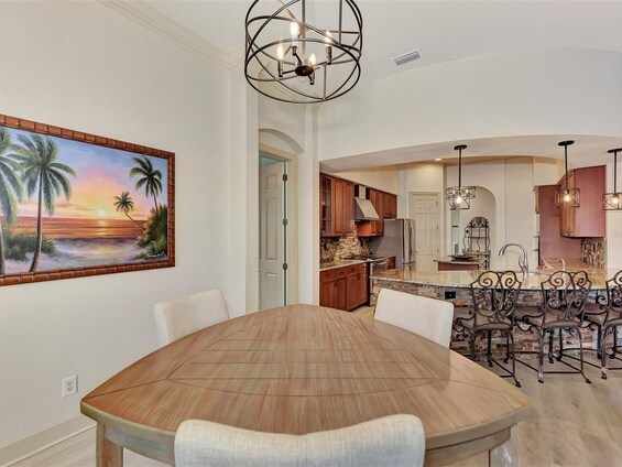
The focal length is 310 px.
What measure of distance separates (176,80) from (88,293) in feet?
6.00

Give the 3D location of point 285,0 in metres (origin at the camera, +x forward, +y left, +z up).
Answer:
(2.26, 0.19, 1.69)

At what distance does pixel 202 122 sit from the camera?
2.82 metres

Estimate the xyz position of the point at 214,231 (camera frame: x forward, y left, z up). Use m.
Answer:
(2.93, 0.93, 0.02)

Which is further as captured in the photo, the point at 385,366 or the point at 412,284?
the point at 412,284

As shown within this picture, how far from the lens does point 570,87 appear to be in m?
2.95

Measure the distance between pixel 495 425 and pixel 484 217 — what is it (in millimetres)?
8747

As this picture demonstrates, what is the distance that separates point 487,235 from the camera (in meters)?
8.47

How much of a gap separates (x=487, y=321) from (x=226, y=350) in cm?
254

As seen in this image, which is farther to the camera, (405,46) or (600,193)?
(600,193)

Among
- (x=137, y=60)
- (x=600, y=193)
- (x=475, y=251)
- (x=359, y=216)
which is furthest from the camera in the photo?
(x=475, y=251)

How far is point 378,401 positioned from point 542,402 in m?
2.39

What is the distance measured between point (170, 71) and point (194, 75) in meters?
0.24

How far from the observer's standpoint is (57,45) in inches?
75.0

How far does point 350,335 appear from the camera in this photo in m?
1.65

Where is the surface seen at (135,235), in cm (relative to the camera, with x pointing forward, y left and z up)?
(230, 133, -1)

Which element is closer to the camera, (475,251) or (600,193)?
(600,193)

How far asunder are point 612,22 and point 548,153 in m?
1.39

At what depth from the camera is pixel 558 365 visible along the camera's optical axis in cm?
330

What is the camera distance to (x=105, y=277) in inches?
83.9

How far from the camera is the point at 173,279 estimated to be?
8.48 ft

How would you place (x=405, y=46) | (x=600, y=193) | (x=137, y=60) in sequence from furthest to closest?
(x=600, y=193) → (x=405, y=46) → (x=137, y=60)

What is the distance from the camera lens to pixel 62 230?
1906mm
